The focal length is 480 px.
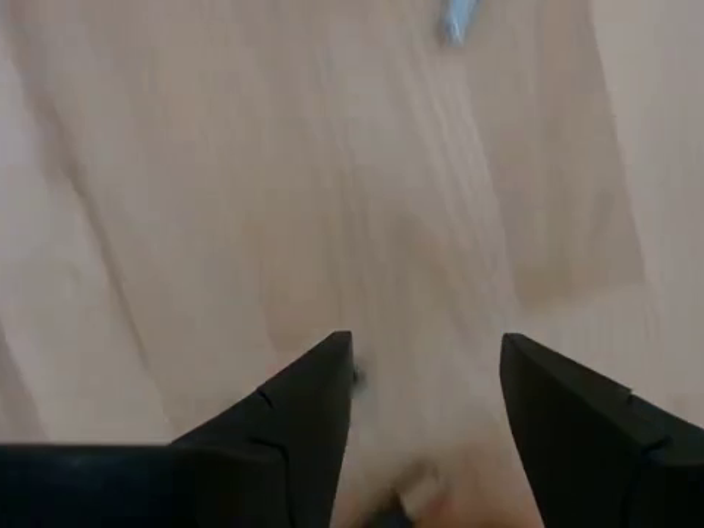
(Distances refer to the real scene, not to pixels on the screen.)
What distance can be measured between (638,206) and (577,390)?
0.393 ft

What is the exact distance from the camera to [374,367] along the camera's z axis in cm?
17.4

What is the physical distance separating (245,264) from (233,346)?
0.03 meters

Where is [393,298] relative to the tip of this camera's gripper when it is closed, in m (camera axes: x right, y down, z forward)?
(-0.003, -0.007, 0.063)

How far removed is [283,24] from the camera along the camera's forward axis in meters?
0.16

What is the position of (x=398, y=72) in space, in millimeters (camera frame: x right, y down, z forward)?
(16, -65, 162)

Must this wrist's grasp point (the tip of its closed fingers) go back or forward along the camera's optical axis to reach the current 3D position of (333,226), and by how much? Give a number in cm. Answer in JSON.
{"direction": "forward", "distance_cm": 6.1}

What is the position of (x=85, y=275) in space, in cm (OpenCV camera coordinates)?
(-9.4, 0.4, 17.5)

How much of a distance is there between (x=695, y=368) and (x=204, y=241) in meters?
0.19

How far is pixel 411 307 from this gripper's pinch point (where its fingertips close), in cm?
6.3

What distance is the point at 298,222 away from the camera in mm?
169

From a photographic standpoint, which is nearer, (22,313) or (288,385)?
(288,385)

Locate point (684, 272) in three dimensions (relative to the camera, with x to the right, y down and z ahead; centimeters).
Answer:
(12.2, 0.3, 16.4)

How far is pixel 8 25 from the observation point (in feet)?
0.55

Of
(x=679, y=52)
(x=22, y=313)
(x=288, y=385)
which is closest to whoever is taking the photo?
(x=288, y=385)

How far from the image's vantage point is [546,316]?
169 mm

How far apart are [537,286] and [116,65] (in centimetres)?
16.5

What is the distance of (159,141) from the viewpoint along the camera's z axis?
168 millimetres

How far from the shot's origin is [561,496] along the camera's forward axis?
0.248 ft

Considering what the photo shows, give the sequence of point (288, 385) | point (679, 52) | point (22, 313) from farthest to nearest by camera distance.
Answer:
point (22, 313) → point (679, 52) → point (288, 385)

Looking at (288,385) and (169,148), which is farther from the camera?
(169,148)

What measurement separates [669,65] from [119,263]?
0.20 meters

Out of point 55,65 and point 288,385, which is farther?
point 55,65

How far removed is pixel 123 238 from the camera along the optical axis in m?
0.17

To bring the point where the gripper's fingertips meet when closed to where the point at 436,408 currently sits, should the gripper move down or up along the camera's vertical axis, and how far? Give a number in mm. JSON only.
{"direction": "down", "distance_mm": 35}

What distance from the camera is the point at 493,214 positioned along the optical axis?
0.17 meters

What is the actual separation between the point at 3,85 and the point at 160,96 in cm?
5.3
